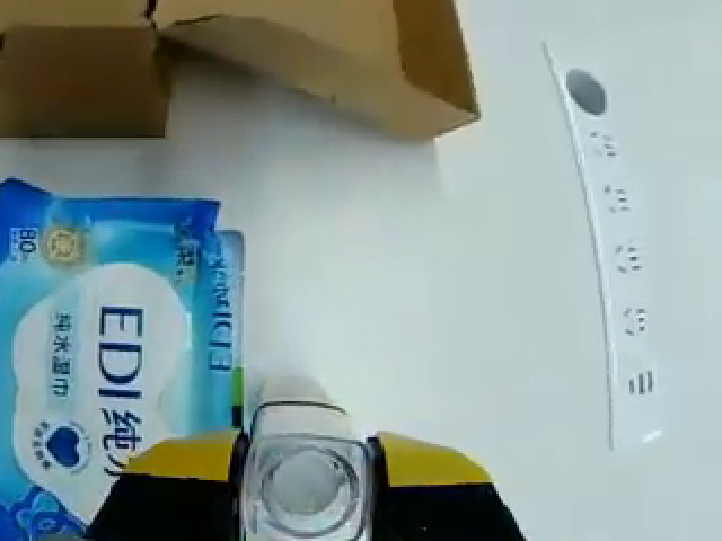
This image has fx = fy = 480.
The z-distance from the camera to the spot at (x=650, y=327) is 292 mm.
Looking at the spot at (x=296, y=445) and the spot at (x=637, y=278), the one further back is the spot at (x=637, y=278).
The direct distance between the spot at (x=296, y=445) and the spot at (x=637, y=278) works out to 285 mm.
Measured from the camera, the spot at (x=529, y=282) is 267 mm away.
